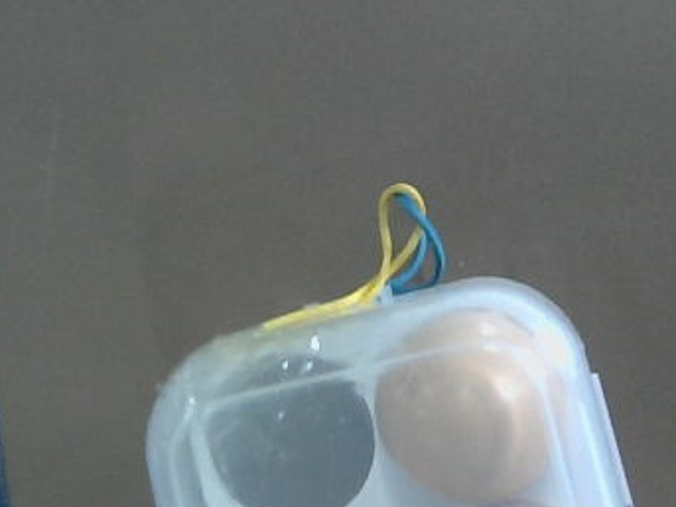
camera depth of the surface at <481, 34>:
0.255 m
the box @ <395, 494> camera range:
0.235 m
distance from camera to the surface at <184, 363>:
0.274 m
depth at the surface at <675, 154>:
0.245 m
camera range to the surface at <393, 206>:
0.261 m
